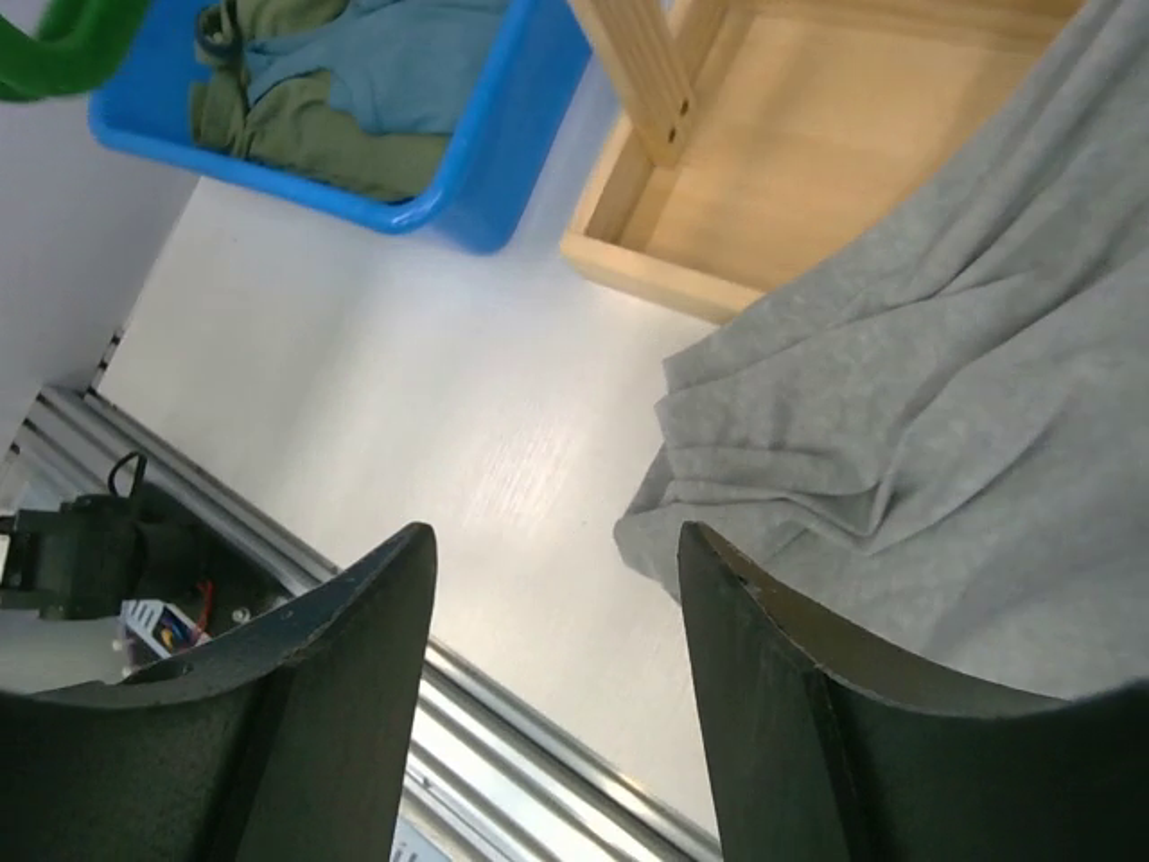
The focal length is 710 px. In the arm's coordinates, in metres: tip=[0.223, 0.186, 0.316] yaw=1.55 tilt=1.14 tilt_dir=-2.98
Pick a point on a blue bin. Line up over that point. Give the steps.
Blue bin: pixel (476, 198)
Where the gripper would land: (755, 578)
Offset right in the picture ≈ -0.159 m
Offset up in the picture ≈ 0.251 m
Picture right, in the arm's axes = (cos(yaw), sin(yaw)) = (cos(1.55), sin(1.55)) = (0.021, 1.000)
Picture up, in the arm's axes = (-sin(yaw), cos(yaw)) = (-1.000, 0.021)
Move = offset right · picture right + offset up · picture up = -0.159 · (0.021, 1.000) + 0.251 · (-1.000, 0.021) = (-0.254, -0.154) m
New position = tip + move = (0.223, 0.186) + (-0.254, -0.154) = (-0.031, 0.032) m
Distance to move = √((-0.254)² + (-0.154)²) = 0.297 m
Lined up before the move (within 0.02 m)? 0.297 ≥ 0.02, so no
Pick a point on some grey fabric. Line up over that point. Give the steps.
Grey fabric: pixel (916, 431)
Where the gripper would land: (755, 578)
Offset right in the picture ≈ 0.092 m
Offset up in the picture ≈ 0.067 m
Picture right, in the arm's axes = (cos(yaw), sin(yaw)) = (cos(1.55), sin(1.55)) = (0.021, 1.000)
Picture up, in the arm's axes = (-sin(yaw), cos(yaw)) = (-1.000, 0.021)
Move = offset right · picture right + offset up · picture up = 0.092 · (0.021, 1.000) + 0.067 · (-1.000, 0.021) = (-0.065, 0.093) m
New position = tip + move = (0.223, 0.186) + (-0.065, 0.093) = (0.158, 0.279) m
Distance to move = √((-0.065)² + 0.093²) = 0.113 m
Lined up before the move (within 0.02 m)? 0.113 ≥ 0.02, so no
